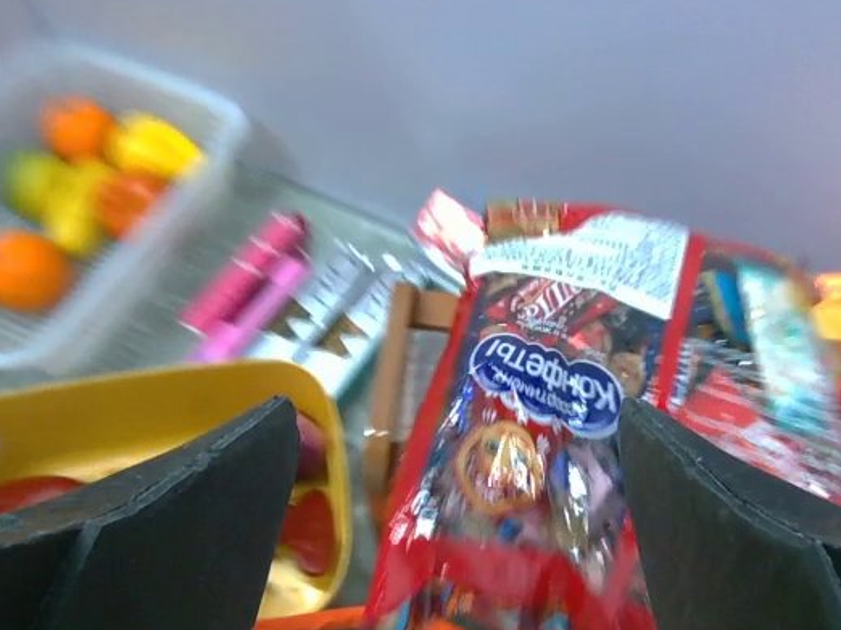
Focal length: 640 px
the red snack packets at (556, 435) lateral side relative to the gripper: right
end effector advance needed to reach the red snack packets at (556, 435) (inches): 2.1
